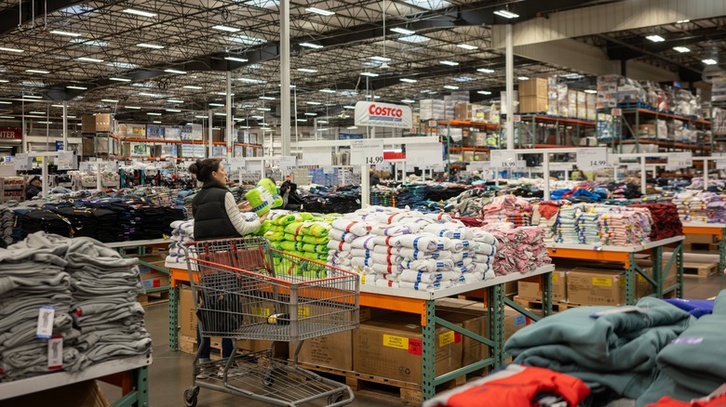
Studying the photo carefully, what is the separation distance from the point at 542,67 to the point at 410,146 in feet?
75.6

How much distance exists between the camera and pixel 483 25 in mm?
19766

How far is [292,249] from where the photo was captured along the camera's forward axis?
232 inches

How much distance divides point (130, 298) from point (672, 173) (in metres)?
20.7

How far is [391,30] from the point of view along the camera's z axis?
19516mm

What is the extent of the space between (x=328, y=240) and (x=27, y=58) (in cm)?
2336

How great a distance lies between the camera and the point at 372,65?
27906mm

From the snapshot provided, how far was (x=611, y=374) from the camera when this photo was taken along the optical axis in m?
1.86

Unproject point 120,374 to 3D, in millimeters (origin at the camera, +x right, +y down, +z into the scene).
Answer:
(-1181, 832, 3230)

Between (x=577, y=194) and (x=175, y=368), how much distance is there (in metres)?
6.52

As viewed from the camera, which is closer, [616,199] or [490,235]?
[490,235]

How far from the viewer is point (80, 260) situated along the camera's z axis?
309 centimetres

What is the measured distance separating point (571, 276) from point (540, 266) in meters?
2.09

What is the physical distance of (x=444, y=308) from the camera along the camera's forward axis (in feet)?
19.0

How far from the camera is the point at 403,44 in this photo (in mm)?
24156

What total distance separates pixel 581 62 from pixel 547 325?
22164 mm

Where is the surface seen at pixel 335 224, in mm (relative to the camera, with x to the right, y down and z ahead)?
(-225, 172, 5438)

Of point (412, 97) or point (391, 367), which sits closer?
point (391, 367)

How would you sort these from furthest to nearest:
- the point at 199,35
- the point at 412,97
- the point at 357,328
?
the point at 412,97
the point at 199,35
the point at 357,328

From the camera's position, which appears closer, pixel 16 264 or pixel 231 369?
pixel 16 264

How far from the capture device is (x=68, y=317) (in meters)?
2.91

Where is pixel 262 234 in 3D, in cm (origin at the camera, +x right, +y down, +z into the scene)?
(-92, 29, 612)

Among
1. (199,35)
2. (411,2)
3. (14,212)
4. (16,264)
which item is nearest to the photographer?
(16,264)
